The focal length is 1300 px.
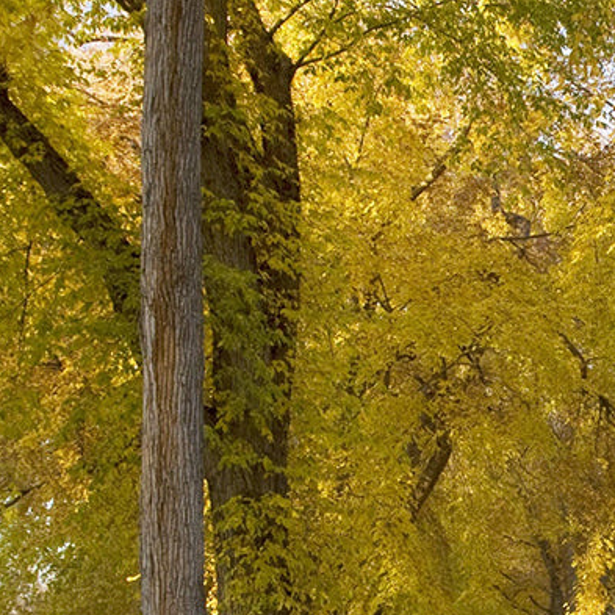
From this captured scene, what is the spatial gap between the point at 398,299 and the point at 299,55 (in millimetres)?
4513

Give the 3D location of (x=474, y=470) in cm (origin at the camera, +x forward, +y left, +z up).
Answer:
(2281, -295, -287)

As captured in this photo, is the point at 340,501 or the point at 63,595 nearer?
the point at 340,501

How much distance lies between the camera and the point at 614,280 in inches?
669

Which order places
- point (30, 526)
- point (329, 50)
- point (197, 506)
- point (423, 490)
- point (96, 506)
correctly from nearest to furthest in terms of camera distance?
point (197, 506) → point (96, 506) → point (329, 50) → point (30, 526) → point (423, 490)

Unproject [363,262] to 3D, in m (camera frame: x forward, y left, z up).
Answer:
(16.97, -0.73, 0.59)

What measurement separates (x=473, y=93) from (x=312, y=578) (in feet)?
15.7

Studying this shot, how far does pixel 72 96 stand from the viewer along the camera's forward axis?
1270cm

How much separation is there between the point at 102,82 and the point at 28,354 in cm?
591

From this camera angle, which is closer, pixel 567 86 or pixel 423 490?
pixel 567 86

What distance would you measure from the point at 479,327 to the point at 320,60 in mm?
5233

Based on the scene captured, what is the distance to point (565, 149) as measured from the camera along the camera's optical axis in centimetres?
1450

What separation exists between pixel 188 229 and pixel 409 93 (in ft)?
17.6

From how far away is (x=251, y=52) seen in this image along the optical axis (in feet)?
40.9

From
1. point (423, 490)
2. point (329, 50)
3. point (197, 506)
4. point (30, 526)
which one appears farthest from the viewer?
point (423, 490)

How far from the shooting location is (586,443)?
728 inches

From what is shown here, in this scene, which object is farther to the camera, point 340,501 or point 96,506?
point 340,501

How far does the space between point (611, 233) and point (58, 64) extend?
21.2 feet

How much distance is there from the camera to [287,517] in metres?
11.0

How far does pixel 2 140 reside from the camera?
1092 centimetres

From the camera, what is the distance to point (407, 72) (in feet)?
45.2

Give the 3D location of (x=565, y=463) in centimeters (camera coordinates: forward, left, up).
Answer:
(1943, -387, -235)

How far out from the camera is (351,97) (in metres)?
15.9
